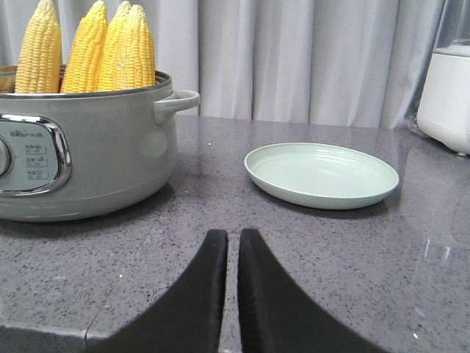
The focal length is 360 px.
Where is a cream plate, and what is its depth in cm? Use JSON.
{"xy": [317, 176], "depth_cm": 50.1}
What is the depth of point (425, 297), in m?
0.295
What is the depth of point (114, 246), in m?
0.342
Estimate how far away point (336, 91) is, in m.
0.801
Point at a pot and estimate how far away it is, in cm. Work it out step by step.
Pixel: (84, 154)
Edge pixels: (91, 93), (107, 212)
Apparent size = √((107 - 91)² + (212 - 93)²) = 120 px
True size ≈ 12.0 cm
Distance = focal length · true size / apparent size = 360 · 12.0 / 120 = 36.0 cm
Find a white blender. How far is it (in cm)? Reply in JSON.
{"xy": [443, 118], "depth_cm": 64.1}
